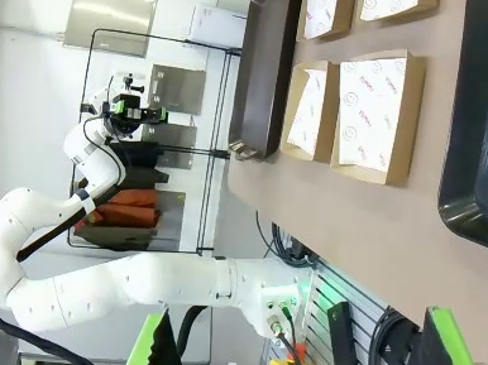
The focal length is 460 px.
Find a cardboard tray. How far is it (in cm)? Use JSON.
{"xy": [328, 125], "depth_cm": 63.9}
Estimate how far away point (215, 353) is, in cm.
422.8
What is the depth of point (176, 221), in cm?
444.3
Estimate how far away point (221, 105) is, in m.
4.382
